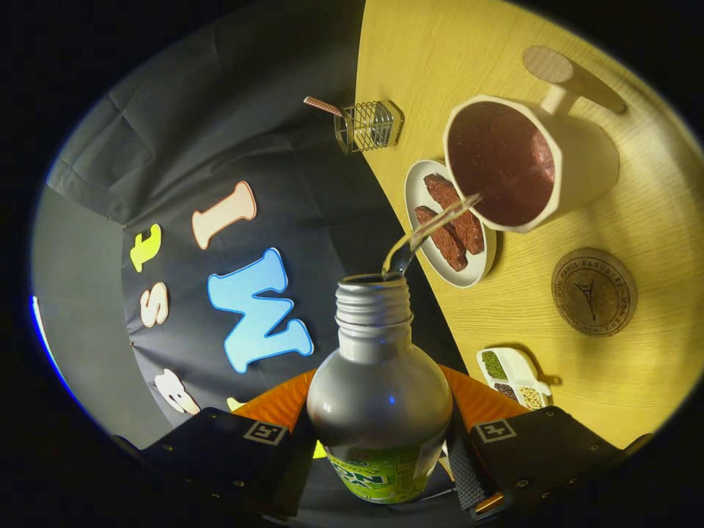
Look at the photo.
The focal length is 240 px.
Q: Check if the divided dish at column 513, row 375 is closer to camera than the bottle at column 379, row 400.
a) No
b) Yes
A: a
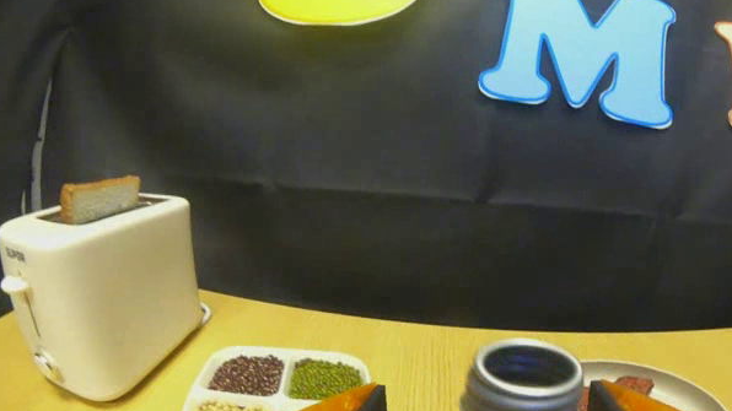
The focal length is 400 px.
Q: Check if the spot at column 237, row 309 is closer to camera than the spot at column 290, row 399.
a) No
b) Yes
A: a
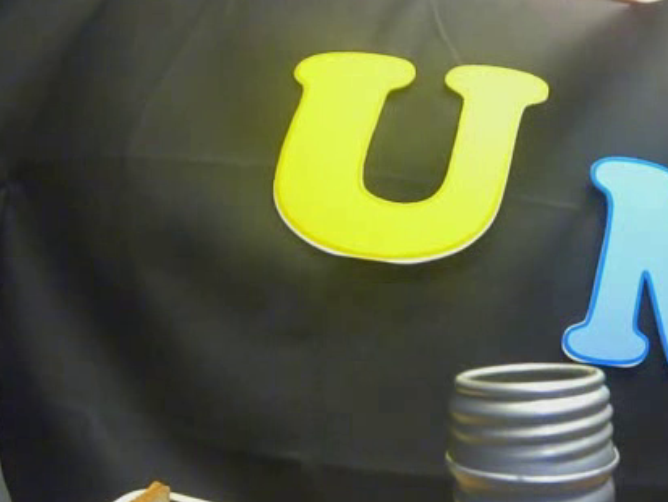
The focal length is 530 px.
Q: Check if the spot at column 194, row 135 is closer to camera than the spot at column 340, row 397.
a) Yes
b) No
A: b
